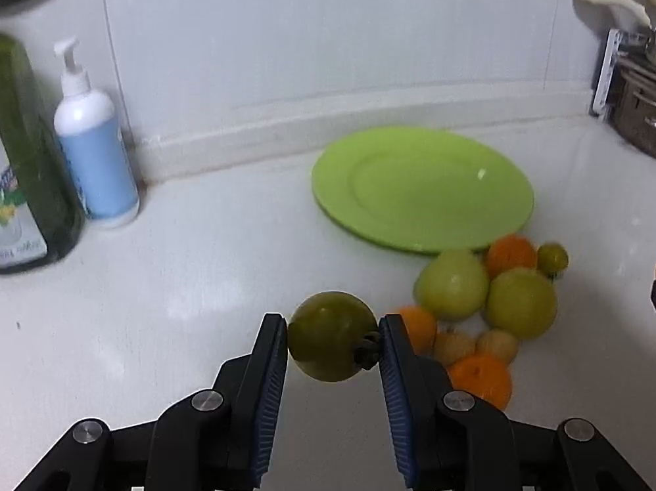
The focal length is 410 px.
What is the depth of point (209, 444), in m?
0.066
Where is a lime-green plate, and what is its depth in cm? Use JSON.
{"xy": [426, 190], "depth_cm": 40.0}
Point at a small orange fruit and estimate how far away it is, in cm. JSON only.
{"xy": [480, 374], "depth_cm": 20.2}
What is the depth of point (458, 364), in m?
0.214
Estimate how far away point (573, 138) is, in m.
0.524
